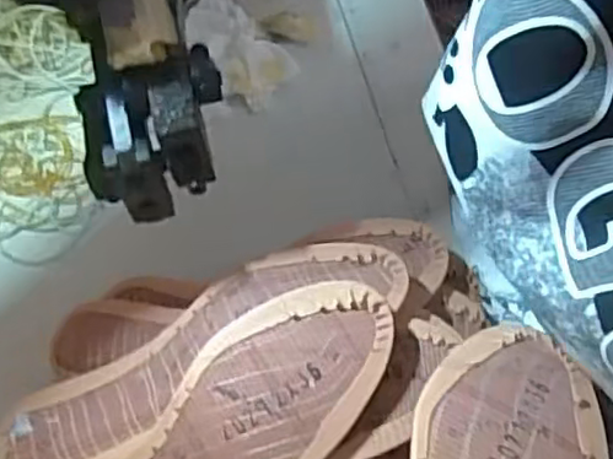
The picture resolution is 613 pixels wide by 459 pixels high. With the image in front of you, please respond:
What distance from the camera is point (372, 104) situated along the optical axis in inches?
22.05

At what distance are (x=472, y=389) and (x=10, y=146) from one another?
1.232 feet

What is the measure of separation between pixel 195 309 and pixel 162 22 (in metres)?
0.140

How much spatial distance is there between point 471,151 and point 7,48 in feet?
1.326

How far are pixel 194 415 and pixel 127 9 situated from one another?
0.183 meters

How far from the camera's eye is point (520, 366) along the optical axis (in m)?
0.317

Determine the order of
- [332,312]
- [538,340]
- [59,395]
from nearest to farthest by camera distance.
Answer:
1. [538,340]
2. [332,312]
3. [59,395]

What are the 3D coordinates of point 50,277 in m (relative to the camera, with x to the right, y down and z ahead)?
(-0.159, 0.032, 0.499)

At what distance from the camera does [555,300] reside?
0.274m

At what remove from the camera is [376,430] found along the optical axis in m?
0.367

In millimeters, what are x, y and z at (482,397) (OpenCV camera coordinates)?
(70, 67, 297)

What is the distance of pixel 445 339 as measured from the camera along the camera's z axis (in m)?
0.398

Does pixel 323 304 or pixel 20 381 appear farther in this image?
pixel 20 381

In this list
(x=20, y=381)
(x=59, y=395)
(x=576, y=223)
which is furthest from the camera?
(x=20, y=381)

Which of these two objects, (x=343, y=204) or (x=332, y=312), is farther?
(x=343, y=204)

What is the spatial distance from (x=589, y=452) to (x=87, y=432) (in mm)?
250

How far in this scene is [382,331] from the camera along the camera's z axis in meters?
0.373

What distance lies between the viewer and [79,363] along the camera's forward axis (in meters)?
0.434

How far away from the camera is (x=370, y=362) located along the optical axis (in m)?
0.367

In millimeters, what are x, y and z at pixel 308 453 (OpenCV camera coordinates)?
(1, 105, 353)

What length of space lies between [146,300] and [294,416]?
144 mm

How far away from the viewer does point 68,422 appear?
0.404 metres
